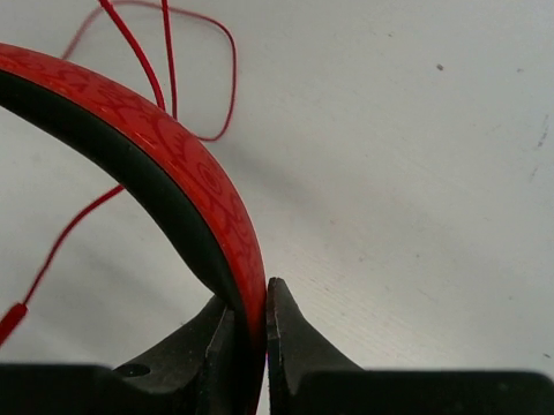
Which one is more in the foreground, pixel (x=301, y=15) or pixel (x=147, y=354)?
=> Pixel (x=147, y=354)
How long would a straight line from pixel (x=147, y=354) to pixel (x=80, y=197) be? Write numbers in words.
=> Thirty-four centimetres
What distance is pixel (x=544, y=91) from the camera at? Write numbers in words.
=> Forty-two centimetres
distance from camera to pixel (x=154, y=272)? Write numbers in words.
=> Thirty-seven centimetres
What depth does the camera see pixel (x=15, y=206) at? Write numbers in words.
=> Thirty-nine centimetres
